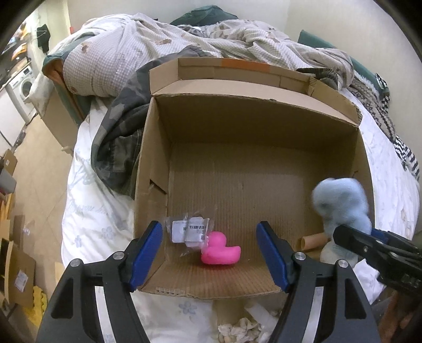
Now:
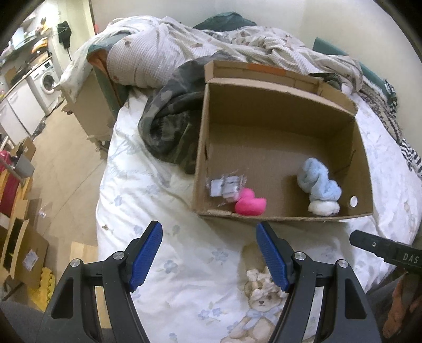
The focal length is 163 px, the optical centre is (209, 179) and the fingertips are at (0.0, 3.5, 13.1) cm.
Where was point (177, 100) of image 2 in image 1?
[131, 115]
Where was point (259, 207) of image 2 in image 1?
[231, 259]
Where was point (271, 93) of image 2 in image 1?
[247, 101]
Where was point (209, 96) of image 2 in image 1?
[157, 114]
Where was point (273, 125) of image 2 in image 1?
[252, 140]
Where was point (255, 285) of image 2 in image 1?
[227, 340]
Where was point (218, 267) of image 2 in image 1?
[187, 319]
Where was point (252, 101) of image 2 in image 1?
[220, 114]
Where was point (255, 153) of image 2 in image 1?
[229, 181]
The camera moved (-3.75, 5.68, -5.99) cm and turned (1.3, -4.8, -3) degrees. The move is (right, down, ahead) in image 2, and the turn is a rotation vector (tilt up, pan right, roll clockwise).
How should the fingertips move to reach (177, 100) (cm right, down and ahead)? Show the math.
In image 1: (131, 115)
Lens distortion: too large to triangulate
Depth by eye ≈ 30.0 cm
Right of the camera ≈ -6.4 cm
Down from the camera ≈ -16.1 cm
From the fingertips = (right, down, depth) − fingertips = (-6.4, -16.1, 30.0) − (0.0, 3.5, 13.1) = (-6.4, -19.6, 16.9) cm
Between the fingers? no
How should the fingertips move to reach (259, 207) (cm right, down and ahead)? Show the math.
In image 1: (231, 259)
Lens distortion: too large to triangulate
Depth by eye ≈ 22.4 cm
Right of the camera ≈ 7.3 cm
Down from the camera ≈ 4.1 cm
From the fingertips = (right, down, depth) − fingertips = (7.3, 4.1, 22.4) − (0.0, 3.5, 13.1) = (7.3, 0.6, 9.3) cm
Between the fingers? no
